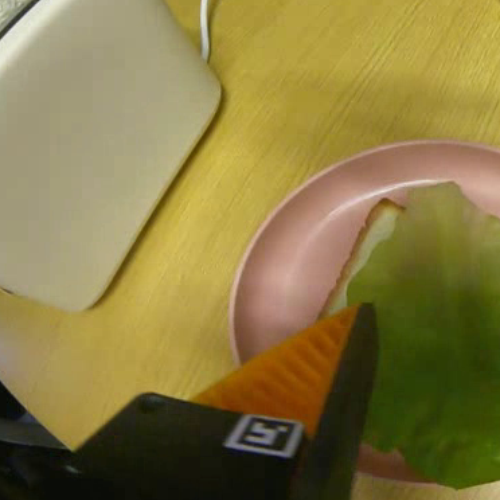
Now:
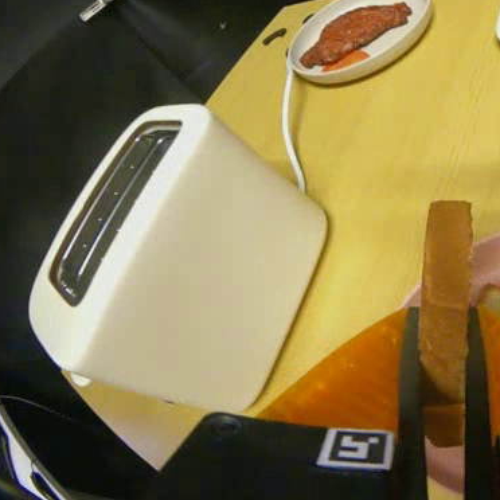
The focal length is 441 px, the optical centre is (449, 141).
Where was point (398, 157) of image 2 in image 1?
[312, 50]
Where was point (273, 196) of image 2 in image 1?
[166, 55]
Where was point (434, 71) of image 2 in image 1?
out of view
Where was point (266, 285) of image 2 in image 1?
[131, 159]
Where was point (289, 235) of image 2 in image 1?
[175, 101]
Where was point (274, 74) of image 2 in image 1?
out of view
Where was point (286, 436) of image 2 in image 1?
on the gripper
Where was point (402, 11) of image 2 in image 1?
out of view
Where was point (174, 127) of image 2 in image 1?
out of view
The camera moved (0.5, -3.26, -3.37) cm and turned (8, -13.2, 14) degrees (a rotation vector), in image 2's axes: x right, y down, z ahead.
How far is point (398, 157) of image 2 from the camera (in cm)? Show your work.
Match in image 1: (312, 50)
Lens distortion: too large to triangulate
Depth by eye ~ 38.8 cm
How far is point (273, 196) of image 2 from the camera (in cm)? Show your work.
Match in image 1: (166, 55)
Lens distortion: too large to triangulate
Depth by eye ~ 27.9 cm
